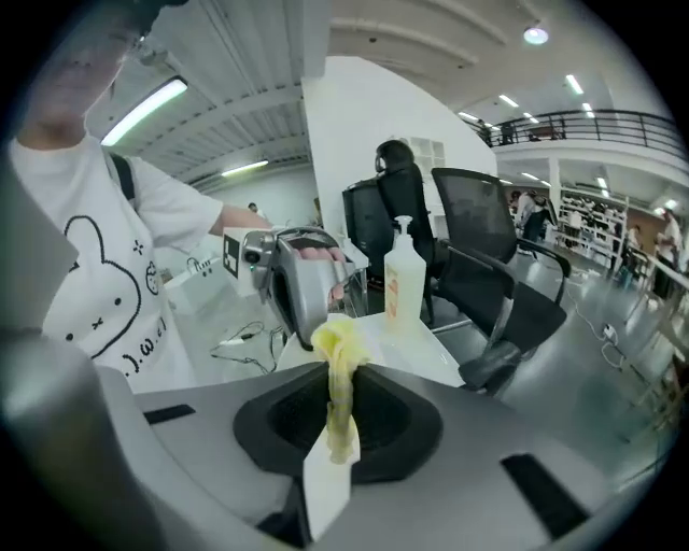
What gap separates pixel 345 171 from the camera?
1.655 m

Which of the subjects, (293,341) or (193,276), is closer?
(293,341)

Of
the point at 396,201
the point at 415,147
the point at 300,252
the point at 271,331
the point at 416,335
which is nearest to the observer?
the point at 300,252

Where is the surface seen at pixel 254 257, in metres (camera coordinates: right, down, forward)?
(-0.102, -0.027, 0.170)

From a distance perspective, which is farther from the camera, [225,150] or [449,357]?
[225,150]

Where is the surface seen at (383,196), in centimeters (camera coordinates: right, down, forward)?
(27.0, -58.1, 101.5)

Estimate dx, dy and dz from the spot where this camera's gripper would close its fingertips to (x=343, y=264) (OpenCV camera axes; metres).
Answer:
(0.007, -0.072, 0.072)

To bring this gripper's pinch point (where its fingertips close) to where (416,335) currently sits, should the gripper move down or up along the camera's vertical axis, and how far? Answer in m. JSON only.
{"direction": "down", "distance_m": 0.092}

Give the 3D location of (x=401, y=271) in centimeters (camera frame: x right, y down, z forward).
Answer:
(12.3, -2.1, 33.9)

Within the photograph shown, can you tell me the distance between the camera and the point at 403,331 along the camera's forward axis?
41.3cm

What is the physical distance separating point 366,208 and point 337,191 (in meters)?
0.592

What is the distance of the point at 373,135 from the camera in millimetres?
1762

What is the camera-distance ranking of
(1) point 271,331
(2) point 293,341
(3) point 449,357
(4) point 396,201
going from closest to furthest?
1. (2) point 293,341
2. (3) point 449,357
3. (4) point 396,201
4. (1) point 271,331

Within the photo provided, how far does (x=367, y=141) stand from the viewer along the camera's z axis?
5.720 feet

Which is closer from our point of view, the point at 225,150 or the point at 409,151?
the point at 409,151

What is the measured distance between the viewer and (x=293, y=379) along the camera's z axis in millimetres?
70

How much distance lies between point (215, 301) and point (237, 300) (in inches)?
21.94

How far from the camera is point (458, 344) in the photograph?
2.880 feet

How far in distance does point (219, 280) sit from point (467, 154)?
17.707 ft

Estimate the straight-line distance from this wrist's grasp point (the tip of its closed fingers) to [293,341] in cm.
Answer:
4.8

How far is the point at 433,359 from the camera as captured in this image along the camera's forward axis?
331 millimetres

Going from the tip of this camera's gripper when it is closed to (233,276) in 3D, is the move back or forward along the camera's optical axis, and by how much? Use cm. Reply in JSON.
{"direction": "forward", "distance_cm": 8.9}

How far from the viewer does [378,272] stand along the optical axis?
58.92 inches

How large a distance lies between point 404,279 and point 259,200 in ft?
15.072

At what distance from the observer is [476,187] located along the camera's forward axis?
1.957ft

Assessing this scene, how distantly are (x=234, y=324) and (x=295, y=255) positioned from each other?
2.276m

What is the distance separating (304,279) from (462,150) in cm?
372.4
